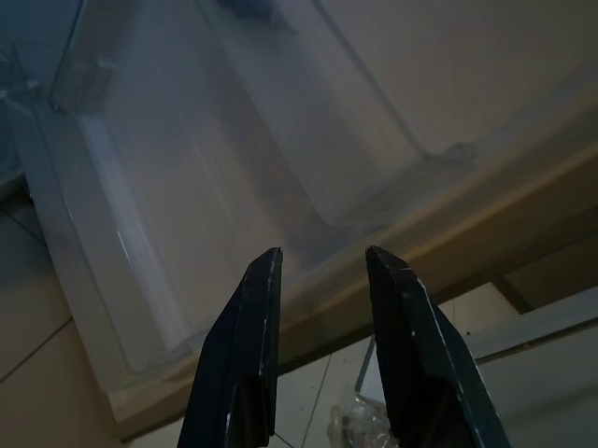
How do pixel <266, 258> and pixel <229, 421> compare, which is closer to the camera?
pixel <229, 421>

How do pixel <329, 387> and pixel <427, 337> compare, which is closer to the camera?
pixel <427, 337>

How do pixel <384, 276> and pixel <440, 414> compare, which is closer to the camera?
pixel <440, 414>

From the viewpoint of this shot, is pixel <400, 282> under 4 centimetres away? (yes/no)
No

